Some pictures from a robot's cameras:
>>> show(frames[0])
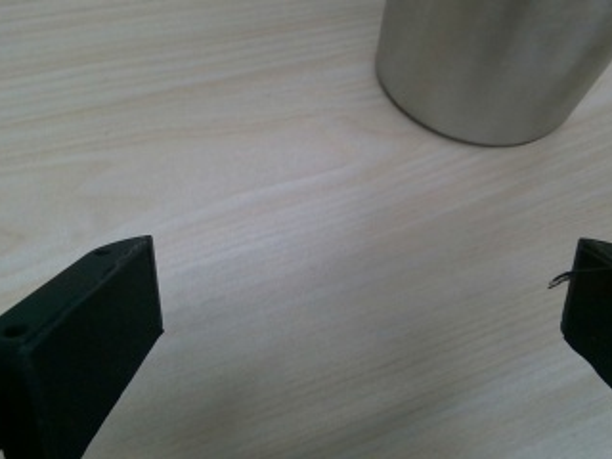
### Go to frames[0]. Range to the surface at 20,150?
7.2 inches

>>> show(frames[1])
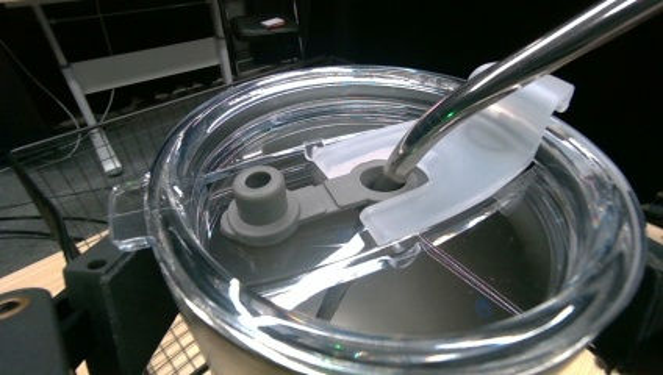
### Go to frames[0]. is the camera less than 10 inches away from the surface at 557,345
yes

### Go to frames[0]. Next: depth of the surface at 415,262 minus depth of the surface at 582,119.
-1.4 inches

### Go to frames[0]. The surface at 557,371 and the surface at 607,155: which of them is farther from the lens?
the surface at 607,155

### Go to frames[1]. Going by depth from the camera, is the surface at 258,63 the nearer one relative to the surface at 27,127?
no

